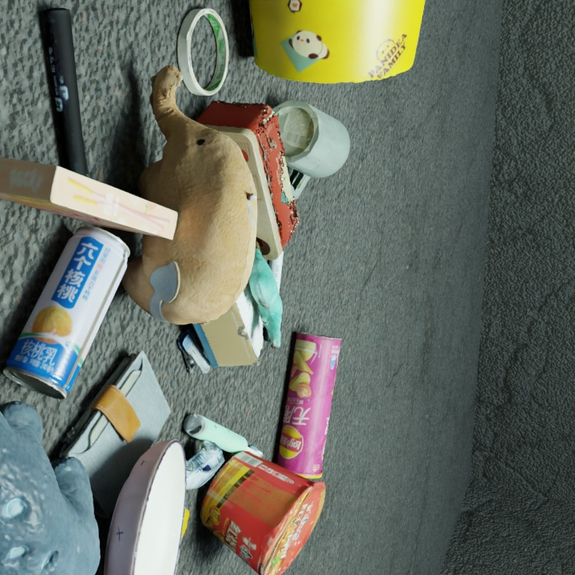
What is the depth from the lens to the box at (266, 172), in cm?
79.8
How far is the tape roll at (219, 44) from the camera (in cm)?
75.3
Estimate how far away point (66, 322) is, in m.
0.564
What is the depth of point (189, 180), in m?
0.606
